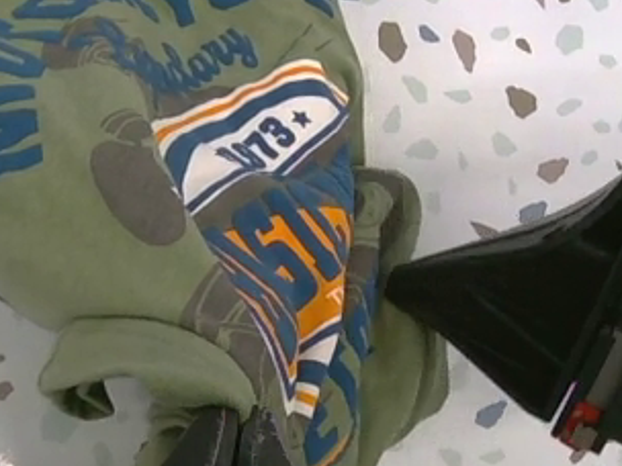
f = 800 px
### Say the depth of the spot at pixel <301, 227>. A rough figure will do.
Around 23 cm.

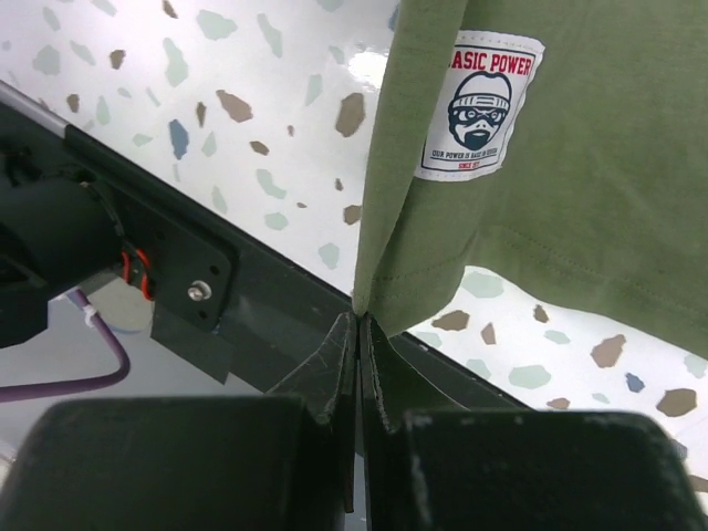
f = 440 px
### Say the depth of the spot at pixel <627, 23>. A rough figure will do.
Around 14 cm.

